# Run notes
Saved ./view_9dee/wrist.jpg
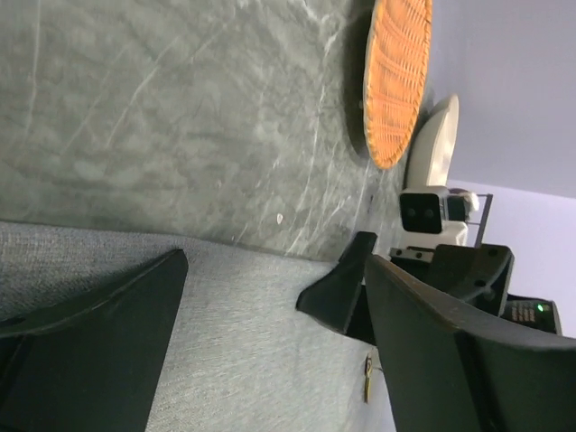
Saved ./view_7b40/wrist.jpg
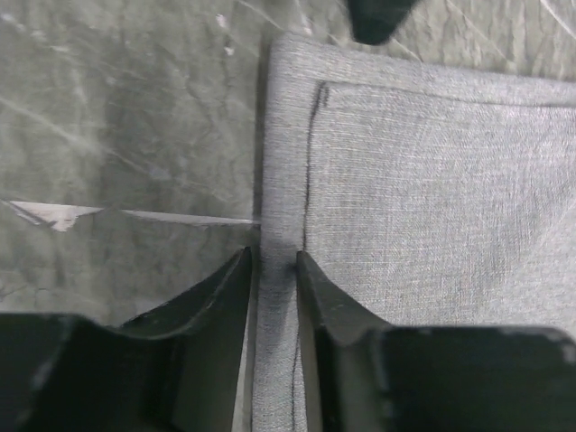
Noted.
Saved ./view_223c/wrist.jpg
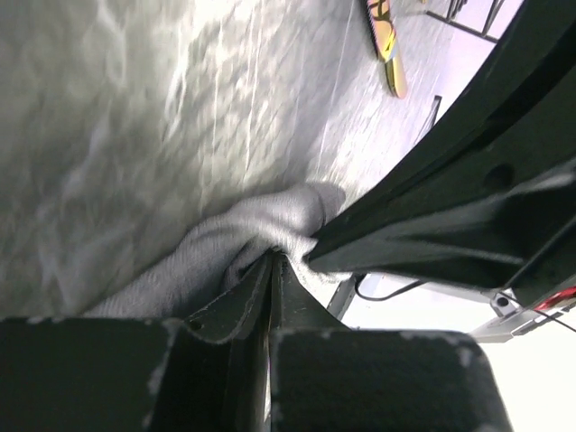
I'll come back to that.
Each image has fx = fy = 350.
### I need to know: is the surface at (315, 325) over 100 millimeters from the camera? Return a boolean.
False

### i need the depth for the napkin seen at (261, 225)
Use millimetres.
Around 125 millimeters

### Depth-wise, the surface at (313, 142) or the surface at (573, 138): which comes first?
The surface at (573, 138)

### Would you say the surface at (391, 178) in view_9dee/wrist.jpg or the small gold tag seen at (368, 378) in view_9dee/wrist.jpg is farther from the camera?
The small gold tag seen at (368, 378) in view_9dee/wrist.jpg

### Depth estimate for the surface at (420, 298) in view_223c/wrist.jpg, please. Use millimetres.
Around 1177 millimeters

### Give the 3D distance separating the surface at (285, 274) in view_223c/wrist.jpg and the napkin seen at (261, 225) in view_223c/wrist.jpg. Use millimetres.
Around 22 millimeters

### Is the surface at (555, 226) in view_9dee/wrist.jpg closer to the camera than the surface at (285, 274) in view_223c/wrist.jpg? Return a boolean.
False

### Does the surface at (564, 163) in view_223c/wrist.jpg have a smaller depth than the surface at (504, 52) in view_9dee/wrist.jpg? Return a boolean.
True

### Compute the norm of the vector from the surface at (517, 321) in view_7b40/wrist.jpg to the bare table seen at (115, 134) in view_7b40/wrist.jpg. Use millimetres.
Around 240 millimeters

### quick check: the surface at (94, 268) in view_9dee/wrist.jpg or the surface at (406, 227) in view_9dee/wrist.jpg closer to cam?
The surface at (94, 268) in view_9dee/wrist.jpg

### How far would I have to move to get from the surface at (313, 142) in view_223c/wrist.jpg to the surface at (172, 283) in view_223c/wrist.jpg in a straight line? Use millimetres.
Around 105 millimeters

